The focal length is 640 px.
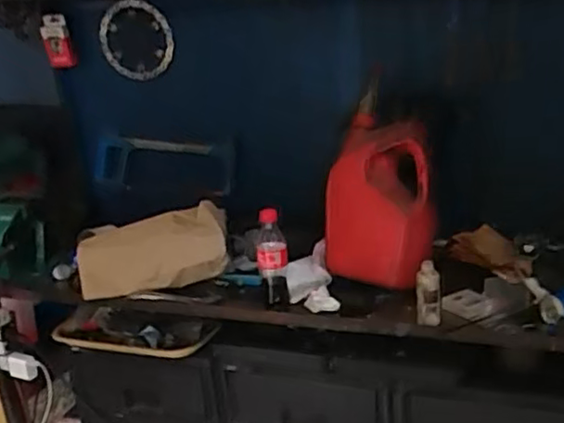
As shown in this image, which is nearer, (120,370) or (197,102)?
(120,370)

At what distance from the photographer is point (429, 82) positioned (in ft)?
4.076

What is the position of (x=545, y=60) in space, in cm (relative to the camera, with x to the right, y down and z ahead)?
(48.7, -27.9, 116.1)

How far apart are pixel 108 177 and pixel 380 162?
735 millimetres

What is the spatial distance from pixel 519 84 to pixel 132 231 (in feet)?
2.701

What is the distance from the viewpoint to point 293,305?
3.900 feet

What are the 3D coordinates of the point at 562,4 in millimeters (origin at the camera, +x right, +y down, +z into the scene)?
(478, -354, 1076)

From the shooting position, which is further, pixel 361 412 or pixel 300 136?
pixel 300 136

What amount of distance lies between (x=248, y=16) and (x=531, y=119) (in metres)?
0.599

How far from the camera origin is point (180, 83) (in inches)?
60.74

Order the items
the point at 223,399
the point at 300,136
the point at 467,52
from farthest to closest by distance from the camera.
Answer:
1. the point at 300,136
2. the point at 223,399
3. the point at 467,52

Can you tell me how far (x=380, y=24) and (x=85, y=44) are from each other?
73.0cm

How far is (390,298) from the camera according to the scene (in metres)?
1.167

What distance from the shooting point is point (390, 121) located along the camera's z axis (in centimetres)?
121.8

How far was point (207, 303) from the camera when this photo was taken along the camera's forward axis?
1.229 metres

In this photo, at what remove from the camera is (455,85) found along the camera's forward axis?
1224mm

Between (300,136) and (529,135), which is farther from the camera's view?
(300,136)

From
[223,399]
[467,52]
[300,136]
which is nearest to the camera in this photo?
[467,52]

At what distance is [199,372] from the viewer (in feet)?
4.170

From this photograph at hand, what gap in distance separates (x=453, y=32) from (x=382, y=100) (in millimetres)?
207

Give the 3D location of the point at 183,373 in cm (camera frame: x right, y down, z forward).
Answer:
(-19.5, 32.3, 128.5)

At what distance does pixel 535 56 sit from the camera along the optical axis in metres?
1.158

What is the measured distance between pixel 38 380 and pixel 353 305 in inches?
32.05
